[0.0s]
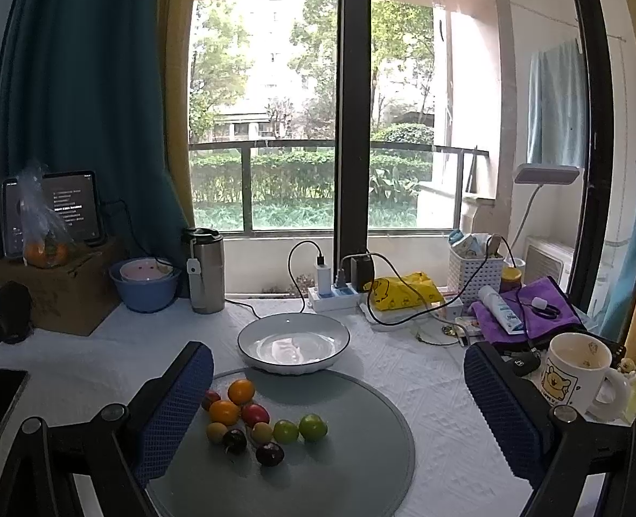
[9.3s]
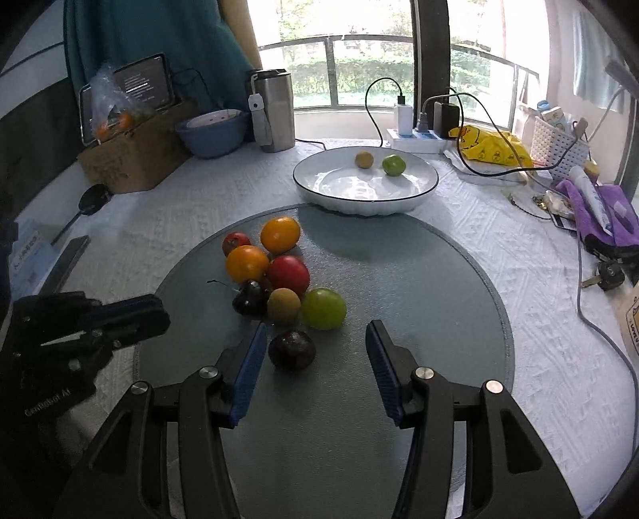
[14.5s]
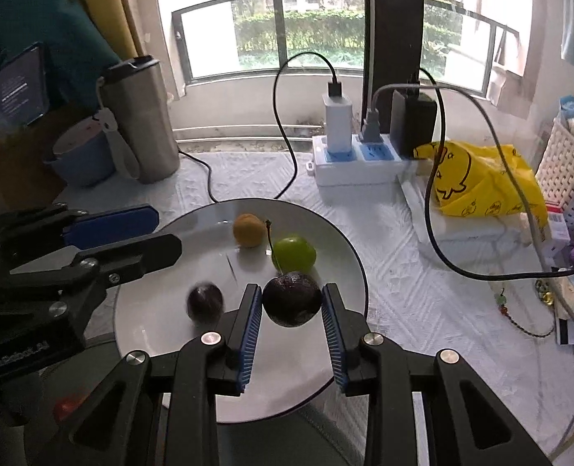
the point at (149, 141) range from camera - 10.4 inches
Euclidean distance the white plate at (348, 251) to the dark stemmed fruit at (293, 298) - 3.0 inches
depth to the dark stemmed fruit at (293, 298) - 4.4 inches
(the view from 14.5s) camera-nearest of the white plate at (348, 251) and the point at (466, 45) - The white plate at (348, 251)
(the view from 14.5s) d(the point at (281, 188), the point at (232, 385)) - 8.9 inches
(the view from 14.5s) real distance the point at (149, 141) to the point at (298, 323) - 10.9 inches
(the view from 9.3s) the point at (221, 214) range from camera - 11.6 inches
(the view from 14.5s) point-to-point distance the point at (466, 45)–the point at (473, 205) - 75.9 inches
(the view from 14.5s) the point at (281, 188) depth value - 10.7 inches
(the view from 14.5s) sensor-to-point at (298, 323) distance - 4.5 inches
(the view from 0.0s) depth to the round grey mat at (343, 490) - 10.7 inches
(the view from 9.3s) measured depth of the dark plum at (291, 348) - 5.4 inches
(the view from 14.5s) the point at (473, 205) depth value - 6.8 inches
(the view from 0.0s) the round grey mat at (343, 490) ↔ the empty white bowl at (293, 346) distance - 11.1 inches
